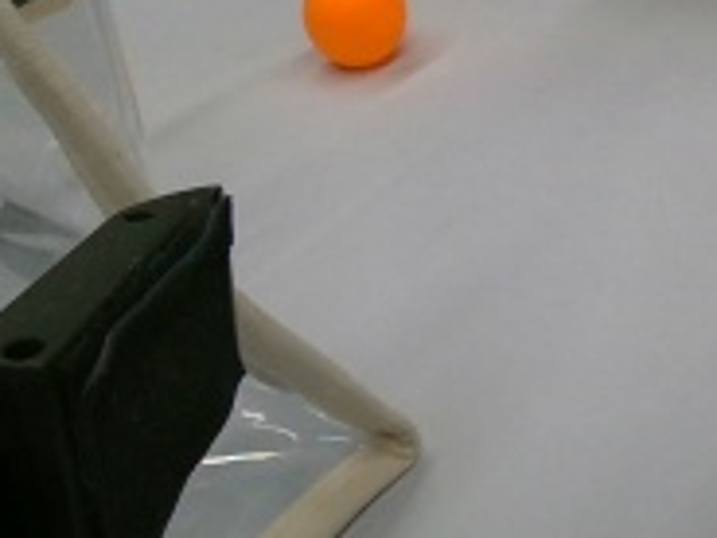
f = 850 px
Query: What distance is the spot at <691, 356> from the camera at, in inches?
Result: It's about 7.5 in away.
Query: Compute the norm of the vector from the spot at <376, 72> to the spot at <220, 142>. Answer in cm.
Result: Roughly 6.6 cm.
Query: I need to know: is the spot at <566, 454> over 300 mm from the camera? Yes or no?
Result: No
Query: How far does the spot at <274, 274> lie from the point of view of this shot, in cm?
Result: The depth is 25.1 cm.
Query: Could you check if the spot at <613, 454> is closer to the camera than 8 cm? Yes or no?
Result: No
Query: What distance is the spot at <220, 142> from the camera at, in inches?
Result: The camera is 12.5 in from the spot at <220, 142>.
